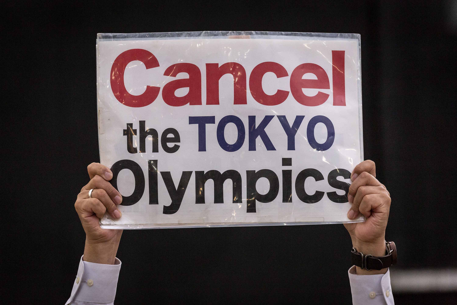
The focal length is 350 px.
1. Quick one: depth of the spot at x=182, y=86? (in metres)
0.56 m
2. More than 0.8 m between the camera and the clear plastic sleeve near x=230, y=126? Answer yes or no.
no
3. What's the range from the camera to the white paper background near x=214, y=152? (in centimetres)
56 cm
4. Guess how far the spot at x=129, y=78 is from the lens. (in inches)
22 in
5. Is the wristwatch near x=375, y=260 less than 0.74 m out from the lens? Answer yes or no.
yes
